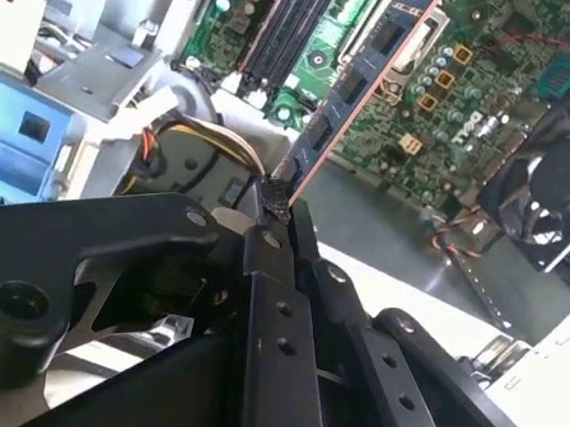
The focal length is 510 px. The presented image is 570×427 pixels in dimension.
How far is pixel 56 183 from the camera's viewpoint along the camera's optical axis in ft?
0.730

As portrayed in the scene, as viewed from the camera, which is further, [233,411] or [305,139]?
[305,139]

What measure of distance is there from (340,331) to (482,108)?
320 millimetres

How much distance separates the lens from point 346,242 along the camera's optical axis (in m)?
0.269

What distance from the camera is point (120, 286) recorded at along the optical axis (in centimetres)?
9.9

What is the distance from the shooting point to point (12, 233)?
0.252 feet

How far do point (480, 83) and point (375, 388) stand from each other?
13.00 inches

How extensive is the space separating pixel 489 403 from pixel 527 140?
0.273 metres

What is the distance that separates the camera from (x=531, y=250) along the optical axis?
28.2cm

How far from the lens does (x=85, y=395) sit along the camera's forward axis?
0.211ft

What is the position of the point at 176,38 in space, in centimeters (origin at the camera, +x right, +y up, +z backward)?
(-7.4, 11.9, -34.2)

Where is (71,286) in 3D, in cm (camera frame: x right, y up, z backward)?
(-3.2, -1.1, -7.4)

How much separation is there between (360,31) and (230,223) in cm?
25.3

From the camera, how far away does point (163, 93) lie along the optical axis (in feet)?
1.086

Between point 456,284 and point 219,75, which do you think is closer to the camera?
point 456,284

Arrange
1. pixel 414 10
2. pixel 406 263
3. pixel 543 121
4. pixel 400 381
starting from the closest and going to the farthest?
pixel 400 381, pixel 414 10, pixel 406 263, pixel 543 121

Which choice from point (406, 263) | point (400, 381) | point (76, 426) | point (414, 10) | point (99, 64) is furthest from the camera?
point (406, 263)

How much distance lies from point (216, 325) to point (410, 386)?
1.58 inches

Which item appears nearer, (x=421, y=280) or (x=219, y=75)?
(x=421, y=280)

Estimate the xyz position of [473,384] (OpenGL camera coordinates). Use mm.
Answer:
(39, -35, -104)

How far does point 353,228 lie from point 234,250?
18.4cm

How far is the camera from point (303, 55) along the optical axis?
347mm

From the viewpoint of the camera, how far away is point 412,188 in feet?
1.309
